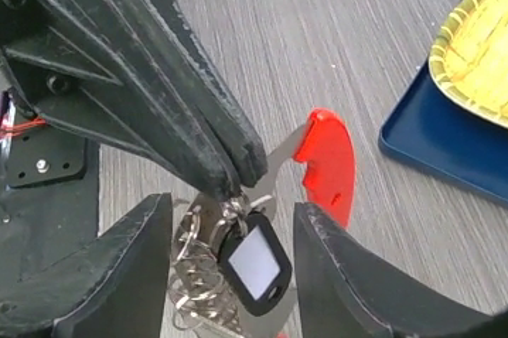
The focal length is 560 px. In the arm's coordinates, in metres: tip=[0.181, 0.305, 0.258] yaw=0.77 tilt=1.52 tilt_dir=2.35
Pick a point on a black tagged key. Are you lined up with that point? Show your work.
Black tagged key: pixel (255, 263)
Where the gripper would land, going straight down: (229, 213)
Error right in the image ≈ 0.005 m
Error up in the image ≈ -0.009 m
Image right, in the arm's axes = (cos(yaw), sin(yaw)) = (cos(0.77), sin(0.77)) = (0.718, 0.696)
Image up, in the arm's axes = (-sin(yaw), cos(yaw)) = (-0.696, 0.718)
Move = error right * image right + error up * image up = 0.005 * (0.718, 0.696) + (-0.009) * (-0.696, 0.718) = (0.010, -0.003) m
Goal = tip + move = (0.181, 0.305) + (0.010, -0.003) = (0.191, 0.302) m
Distance to move = sqrt(0.010^2 + (-0.003)^2) = 0.010 m
Lined up (within 0.02 m)? 0.010 < 0.02, so yes
